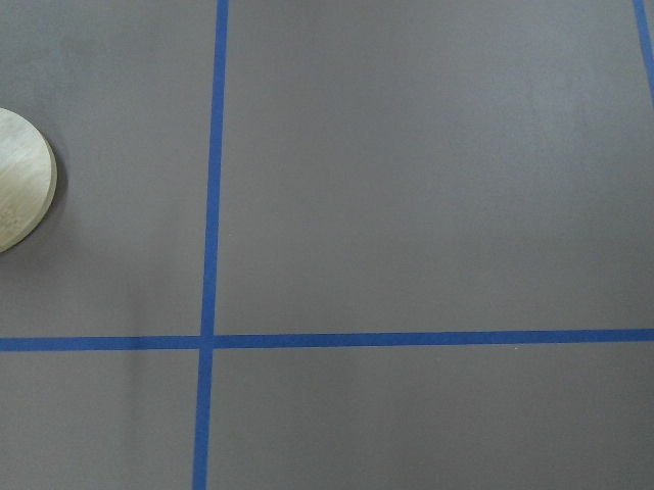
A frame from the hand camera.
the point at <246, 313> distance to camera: 0.372 metres
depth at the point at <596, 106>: 0.444 metres
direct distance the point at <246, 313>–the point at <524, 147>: 0.285 metres
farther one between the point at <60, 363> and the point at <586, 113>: The point at <586, 113>
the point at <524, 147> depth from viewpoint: 0.428 metres
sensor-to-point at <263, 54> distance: 0.422 metres
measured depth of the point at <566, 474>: 0.371 metres
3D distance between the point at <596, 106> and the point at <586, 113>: 0.014 metres
